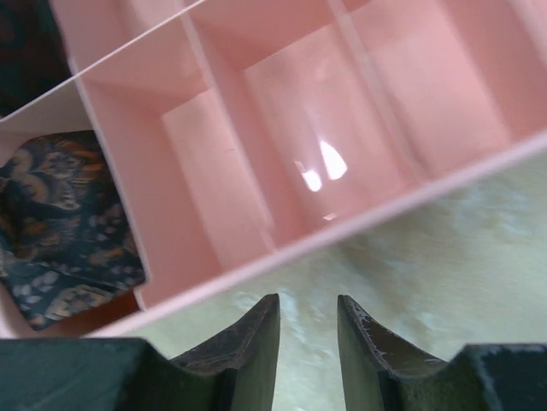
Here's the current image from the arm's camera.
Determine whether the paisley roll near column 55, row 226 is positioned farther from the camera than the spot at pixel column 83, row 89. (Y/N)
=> N
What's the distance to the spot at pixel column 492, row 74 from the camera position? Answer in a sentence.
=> The distance from the camera to the spot at pixel column 492, row 74 is 18.5 cm.
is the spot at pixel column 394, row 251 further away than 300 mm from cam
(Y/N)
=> N
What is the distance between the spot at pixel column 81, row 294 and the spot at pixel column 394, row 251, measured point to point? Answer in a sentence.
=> The distance from the spot at pixel column 81, row 294 to the spot at pixel column 394, row 251 is 14.8 cm.
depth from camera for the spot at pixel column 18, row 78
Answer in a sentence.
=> Relative to the camera, the spot at pixel column 18, row 78 sits at a depth of 19.3 cm.
